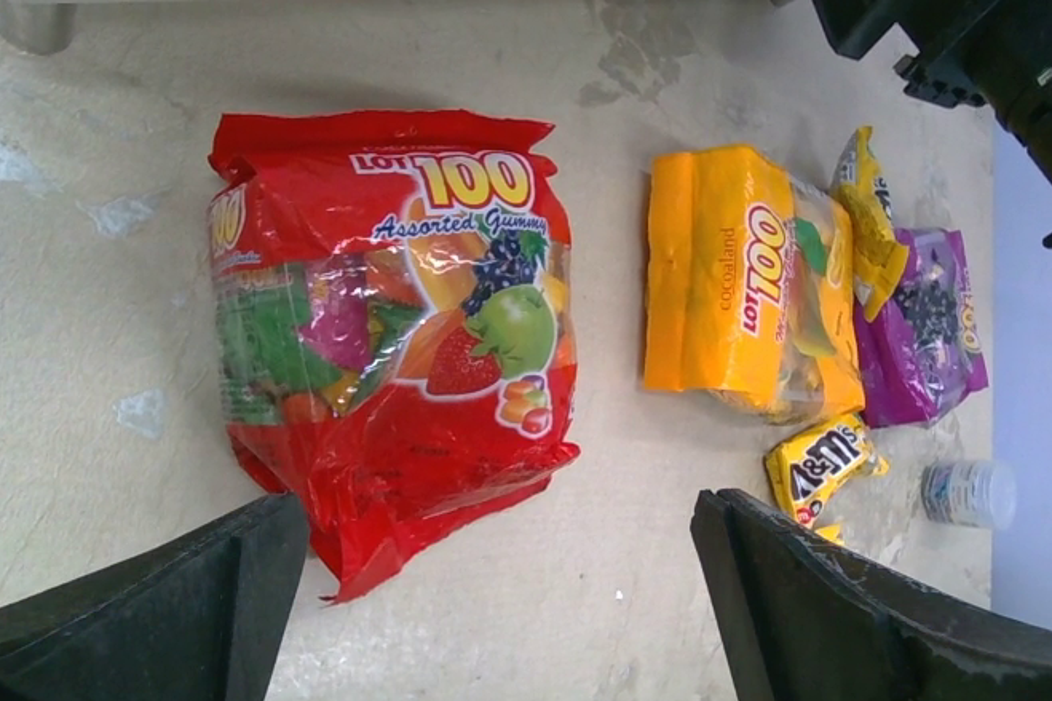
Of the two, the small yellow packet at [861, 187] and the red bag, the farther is the small yellow packet.
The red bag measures 128 mm across.
